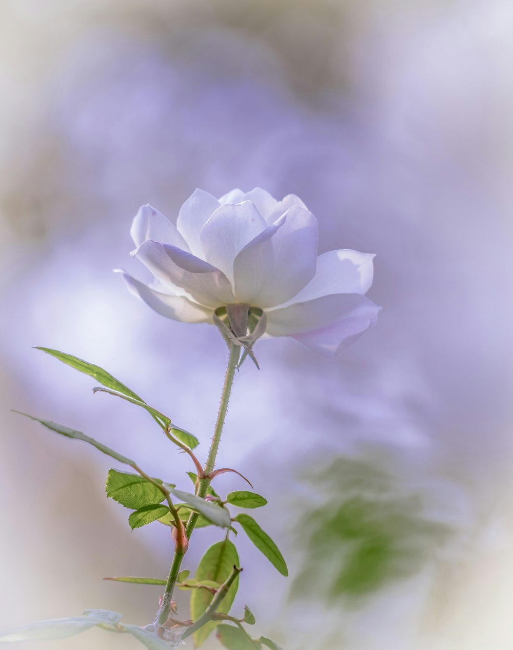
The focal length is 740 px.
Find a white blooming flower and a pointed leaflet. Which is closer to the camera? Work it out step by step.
White blooming flower: pixel (254, 270), depth ≈ 20.0 cm
Pointed leaflet: pixel (93, 372), depth ≈ 18.0 cm
Comparison: 18.0 < 20.0
Closer to the camera: pointed leaflet
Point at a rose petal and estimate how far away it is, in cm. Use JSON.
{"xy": [320, 315], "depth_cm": 20.4}
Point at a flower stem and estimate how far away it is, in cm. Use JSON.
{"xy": [201, 481], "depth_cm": 18.2}
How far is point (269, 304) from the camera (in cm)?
21.1
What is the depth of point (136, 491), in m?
0.181
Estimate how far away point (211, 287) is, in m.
0.204
